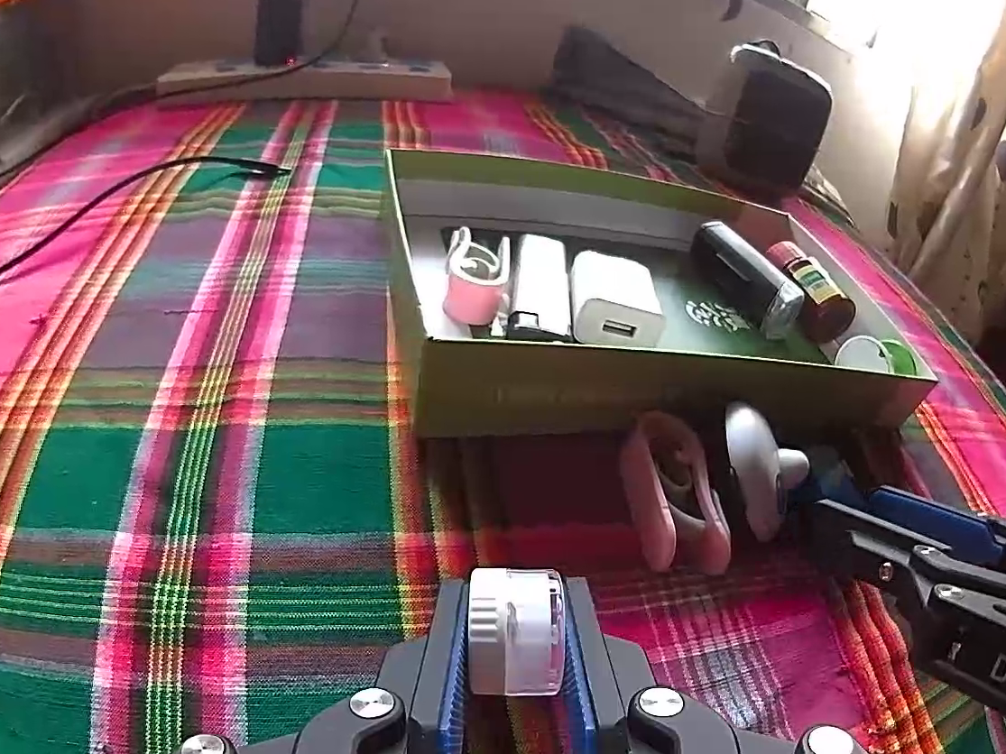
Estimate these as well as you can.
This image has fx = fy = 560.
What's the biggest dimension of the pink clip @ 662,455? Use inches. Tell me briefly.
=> It's 1.8 inches long.
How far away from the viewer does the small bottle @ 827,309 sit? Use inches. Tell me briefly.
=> The camera is 9.4 inches from the small bottle @ 827,309.
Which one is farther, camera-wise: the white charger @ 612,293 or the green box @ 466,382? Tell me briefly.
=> The white charger is the more distant one.
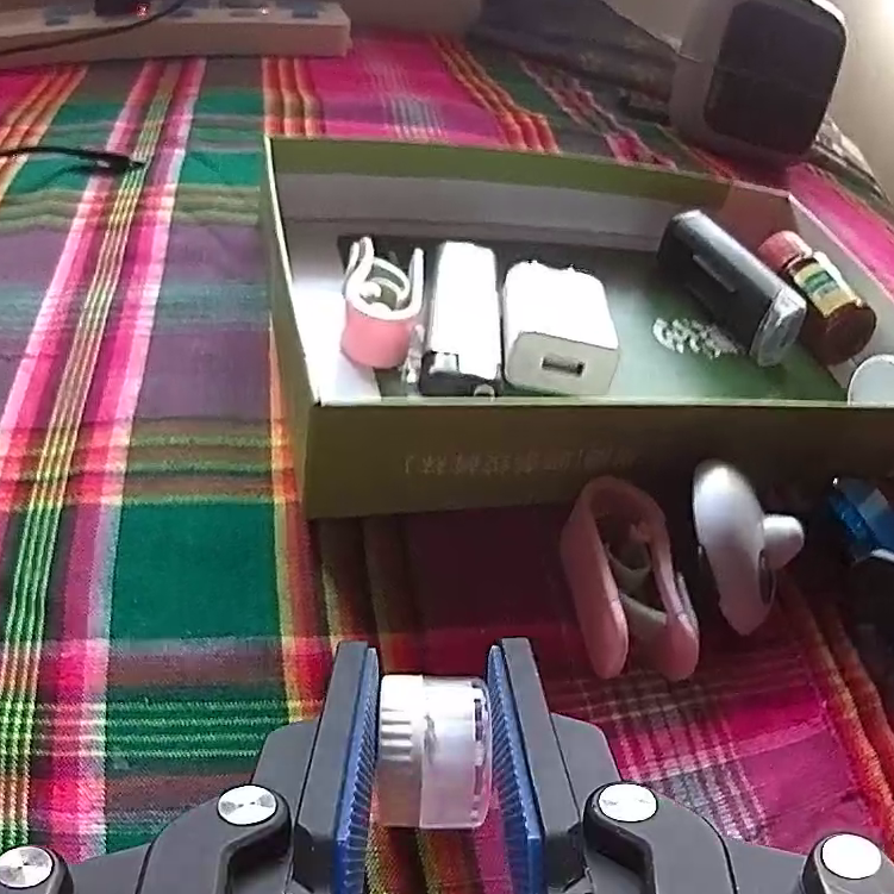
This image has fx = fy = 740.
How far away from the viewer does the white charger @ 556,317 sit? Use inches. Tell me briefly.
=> The camera is 8.2 inches from the white charger @ 556,317.
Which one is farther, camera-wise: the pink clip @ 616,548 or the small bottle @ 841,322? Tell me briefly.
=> The small bottle is the more distant one.
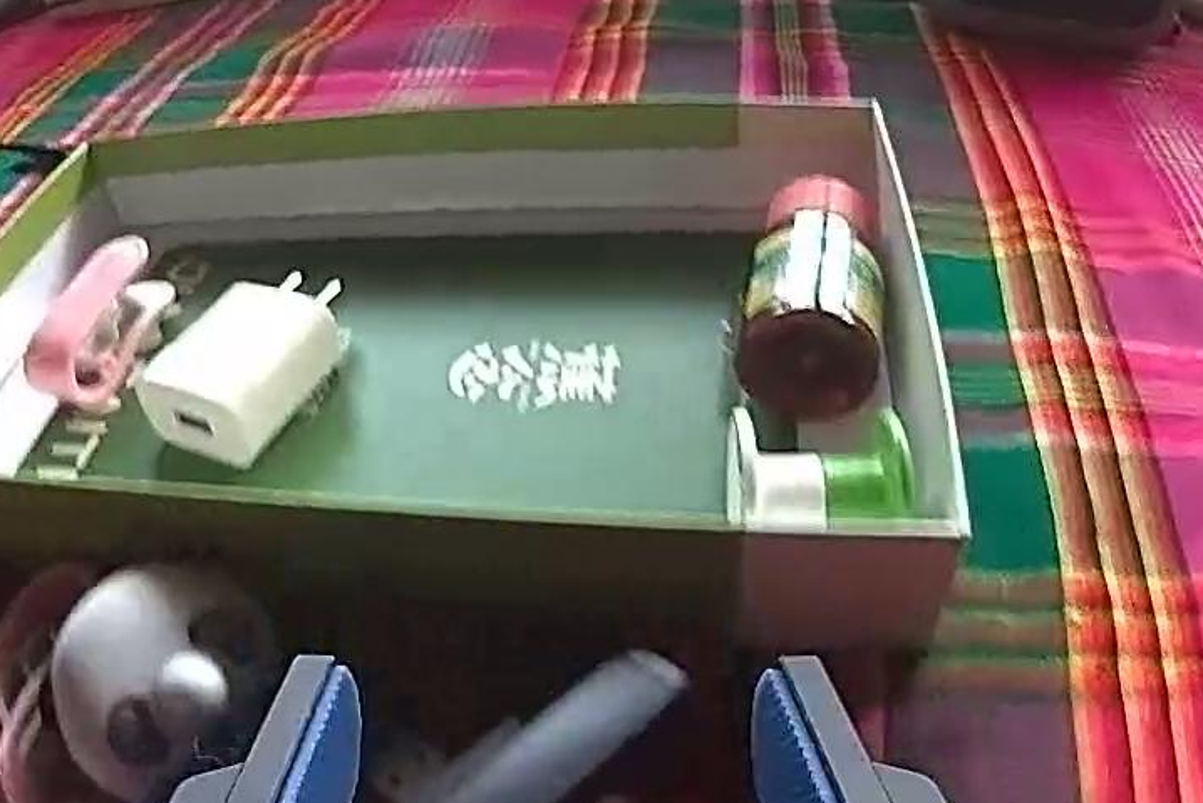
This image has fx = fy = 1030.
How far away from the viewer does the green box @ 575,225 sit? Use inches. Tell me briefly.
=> The camera is 11.2 inches from the green box @ 575,225.
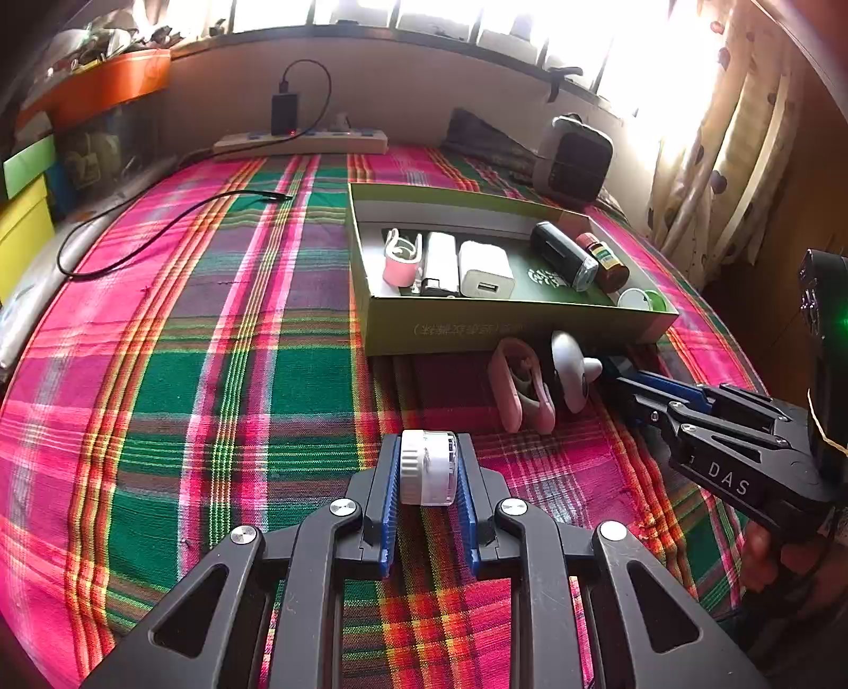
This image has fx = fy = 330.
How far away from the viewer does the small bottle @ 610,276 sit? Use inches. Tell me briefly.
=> The camera is 9.3 inches from the small bottle @ 610,276.
